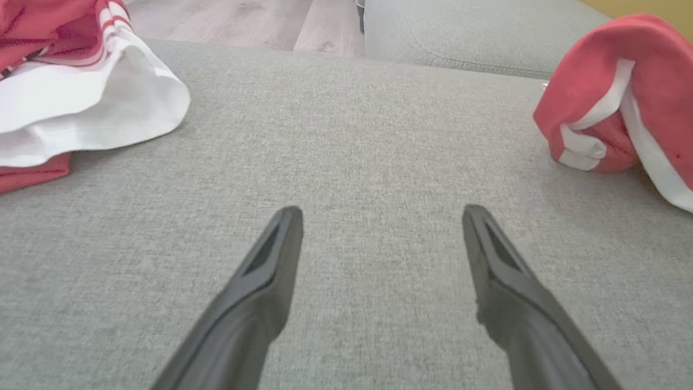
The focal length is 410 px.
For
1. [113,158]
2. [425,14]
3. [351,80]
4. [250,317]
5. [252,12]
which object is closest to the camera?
[250,317]

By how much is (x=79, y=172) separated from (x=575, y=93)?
0.26 metres

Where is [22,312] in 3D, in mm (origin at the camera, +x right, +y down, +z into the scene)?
(-120, 44, 158)

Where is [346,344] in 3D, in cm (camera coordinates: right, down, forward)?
(0.1, 5.7, 15.6)

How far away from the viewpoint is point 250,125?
10.47 inches

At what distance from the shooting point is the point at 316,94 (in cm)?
31.1

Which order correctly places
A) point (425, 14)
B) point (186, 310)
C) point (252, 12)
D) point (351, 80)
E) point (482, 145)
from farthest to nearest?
point (252, 12), point (425, 14), point (351, 80), point (482, 145), point (186, 310)

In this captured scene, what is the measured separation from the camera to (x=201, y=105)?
28.3cm

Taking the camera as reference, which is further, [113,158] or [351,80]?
[351,80]

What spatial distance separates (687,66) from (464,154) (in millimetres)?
123

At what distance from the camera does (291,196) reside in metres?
0.21

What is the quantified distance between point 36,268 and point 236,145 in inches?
4.41

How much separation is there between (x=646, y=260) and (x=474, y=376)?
0.12 m

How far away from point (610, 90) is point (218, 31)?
1607mm

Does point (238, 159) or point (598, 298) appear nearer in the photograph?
point (598, 298)

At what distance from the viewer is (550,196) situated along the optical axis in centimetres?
22.7

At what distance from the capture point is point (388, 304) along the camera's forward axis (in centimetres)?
16.9

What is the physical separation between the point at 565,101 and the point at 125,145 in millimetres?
244

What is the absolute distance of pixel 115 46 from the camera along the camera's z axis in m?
0.24

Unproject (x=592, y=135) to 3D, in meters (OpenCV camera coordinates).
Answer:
(0.142, -0.035, 0.223)

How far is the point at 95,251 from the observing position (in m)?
0.18

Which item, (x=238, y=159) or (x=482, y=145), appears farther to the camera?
(x=482, y=145)

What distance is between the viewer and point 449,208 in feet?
0.70
